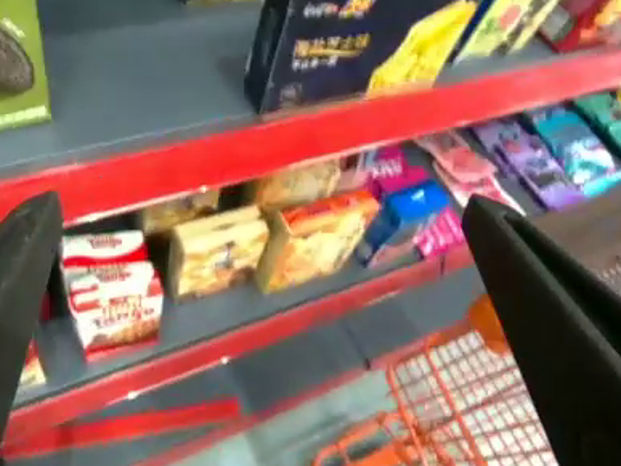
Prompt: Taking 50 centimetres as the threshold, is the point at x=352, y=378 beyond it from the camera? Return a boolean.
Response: true

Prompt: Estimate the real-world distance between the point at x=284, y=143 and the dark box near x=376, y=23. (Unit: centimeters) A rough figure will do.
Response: 10

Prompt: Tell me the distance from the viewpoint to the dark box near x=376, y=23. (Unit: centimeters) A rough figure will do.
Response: 36

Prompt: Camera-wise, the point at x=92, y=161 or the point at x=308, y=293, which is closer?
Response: point at x=92, y=161

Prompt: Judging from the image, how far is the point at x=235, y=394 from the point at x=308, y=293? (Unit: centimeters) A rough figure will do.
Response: 37

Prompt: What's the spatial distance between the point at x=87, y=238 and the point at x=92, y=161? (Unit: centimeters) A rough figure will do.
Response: 29

